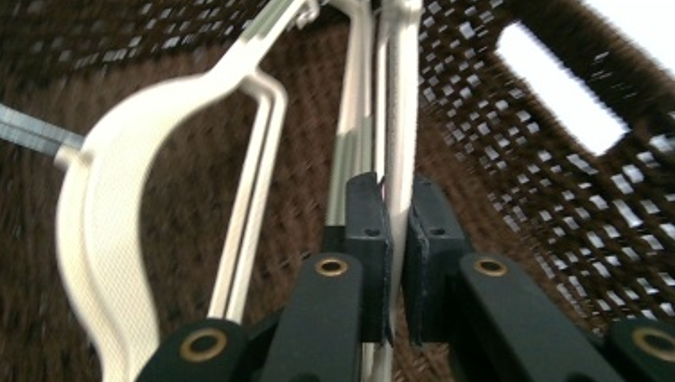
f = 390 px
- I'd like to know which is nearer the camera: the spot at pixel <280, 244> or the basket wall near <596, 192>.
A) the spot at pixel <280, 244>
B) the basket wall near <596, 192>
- B
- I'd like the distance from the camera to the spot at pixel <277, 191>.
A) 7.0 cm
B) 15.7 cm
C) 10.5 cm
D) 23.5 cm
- D
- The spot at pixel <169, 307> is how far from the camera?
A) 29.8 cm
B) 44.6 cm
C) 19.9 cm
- C
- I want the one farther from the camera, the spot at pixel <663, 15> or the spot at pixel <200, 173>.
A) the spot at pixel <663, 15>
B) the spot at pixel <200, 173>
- A
